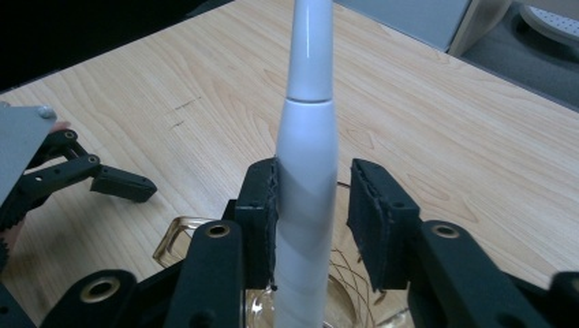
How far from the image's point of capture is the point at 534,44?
1387 millimetres

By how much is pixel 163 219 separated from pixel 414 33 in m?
1.401

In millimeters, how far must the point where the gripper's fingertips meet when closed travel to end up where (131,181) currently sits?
164

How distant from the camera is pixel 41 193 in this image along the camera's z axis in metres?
0.173

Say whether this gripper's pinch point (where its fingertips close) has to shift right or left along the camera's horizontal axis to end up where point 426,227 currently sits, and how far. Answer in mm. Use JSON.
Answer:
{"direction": "right", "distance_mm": 24}

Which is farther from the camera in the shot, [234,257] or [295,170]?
[295,170]

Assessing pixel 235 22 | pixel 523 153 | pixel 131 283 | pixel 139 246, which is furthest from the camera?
pixel 235 22

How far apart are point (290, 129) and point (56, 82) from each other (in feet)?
1.178

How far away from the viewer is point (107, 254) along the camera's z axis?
0.700ft

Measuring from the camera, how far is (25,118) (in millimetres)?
129

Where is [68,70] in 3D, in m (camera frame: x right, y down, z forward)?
(-0.254, -0.108, 0.340)

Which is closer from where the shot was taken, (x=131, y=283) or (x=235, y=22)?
(x=131, y=283)

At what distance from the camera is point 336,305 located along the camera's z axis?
0.615 feet

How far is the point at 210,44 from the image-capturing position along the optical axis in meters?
0.370

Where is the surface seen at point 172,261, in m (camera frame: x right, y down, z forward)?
(-0.082, 0.069, 0.208)

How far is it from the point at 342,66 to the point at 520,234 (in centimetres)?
23.4

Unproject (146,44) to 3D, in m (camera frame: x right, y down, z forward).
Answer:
(-0.178, -0.150, 0.370)

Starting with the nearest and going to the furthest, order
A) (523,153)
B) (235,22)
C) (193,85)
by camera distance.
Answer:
(523,153) → (193,85) → (235,22)

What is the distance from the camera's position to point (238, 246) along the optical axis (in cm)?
6.4

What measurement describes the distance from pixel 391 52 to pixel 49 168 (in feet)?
1.153

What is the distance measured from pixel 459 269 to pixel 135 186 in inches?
8.66

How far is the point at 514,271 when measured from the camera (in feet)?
0.665

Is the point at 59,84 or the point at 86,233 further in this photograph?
the point at 59,84

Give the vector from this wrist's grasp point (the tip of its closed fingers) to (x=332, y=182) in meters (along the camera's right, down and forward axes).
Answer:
(0.005, 0.000, -0.016)

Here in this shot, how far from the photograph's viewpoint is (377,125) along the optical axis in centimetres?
28.6

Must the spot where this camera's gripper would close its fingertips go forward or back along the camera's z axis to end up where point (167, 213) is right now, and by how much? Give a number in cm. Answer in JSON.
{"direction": "forward", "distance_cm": 12.0}

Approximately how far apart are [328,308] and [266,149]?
13.8 centimetres
